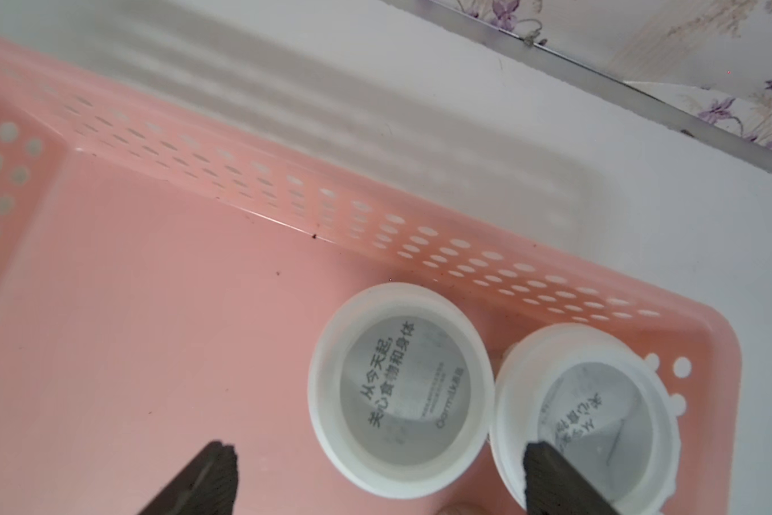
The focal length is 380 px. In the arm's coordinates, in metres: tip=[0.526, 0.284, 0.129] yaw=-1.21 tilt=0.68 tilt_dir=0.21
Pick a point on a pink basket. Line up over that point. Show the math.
Pink basket: pixel (92, 326)
Going straight down, the gripper lands at: (355, 425)
Offset right in the picture ~ -0.131 m
Offset up in the picture ~ 0.031 m
Picture right, in the arm's axes = (cos(yaw), sin(yaw)) = (cos(-1.21), sin(-1.21)) = (0.353, -0.936)
Picture up, in the arm's axes = (-sin(yaw), cos(yaw)) = (0.936, 0.353)
Move = offset right * picture right + offset up * picture up = -0.131 * (0.353, -0.936) + 0.031 * (0.936, 0.353) = (-0.017, 0.134) m
Target = tip + move = (0.526, 0.284) + (-0.017, 0.134) = (0.509, 0.418) m
Distance to move = sqrt((-0.017)**2 + 0.134**2) = 0.135 m
Lined up to begin with (within 0.02 m)? 0.135 >= 0.02, so no
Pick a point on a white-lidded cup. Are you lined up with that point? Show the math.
White-lidded cup: pixel (400, 376)
Going straight down, the gripper lands at: (355, 425)
Offset right in the picture ~ 0.016 m
Offset up in the picture ~ 0.015 m
Picture right, in the arm's axes = (cos(yaw), sin(yaw)) = (cos(-1.21), sin(-1.21)) = (0.353, -0.936)
Picture up, in the arm's axes = (-sin(yaw), cos(yaw)) = (0.936, 0.353)
Move = offset right * picture right + offset up * picture up = 0.016 * (0.353, -0.936) + 0.015 * (0.936, 0.353) = (0.020, -0.010) m
Target = tip + move = (0.526, 0.284) + (0.020, -0.010) = (0.546, 0.274) m
Distance to move = sqrt(0.020**2 + (-0.010)**2) = 0.022 m
Lined up (within 0.02 m)? 0.022 >= 0.02, so no
